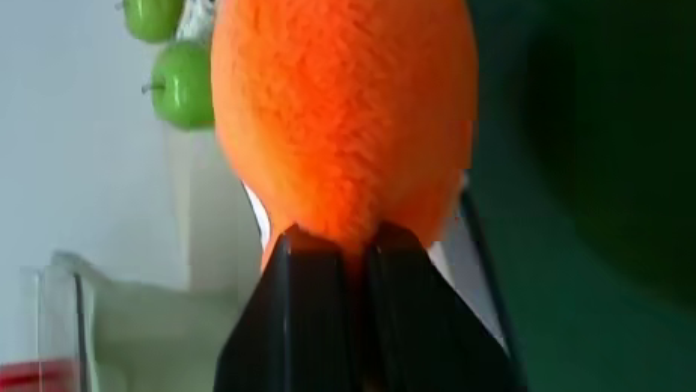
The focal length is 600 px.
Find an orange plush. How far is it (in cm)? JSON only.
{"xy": [347, 74], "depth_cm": 8.5}
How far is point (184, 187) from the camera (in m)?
0.639
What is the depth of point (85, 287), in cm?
29.9
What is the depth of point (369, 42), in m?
0.086
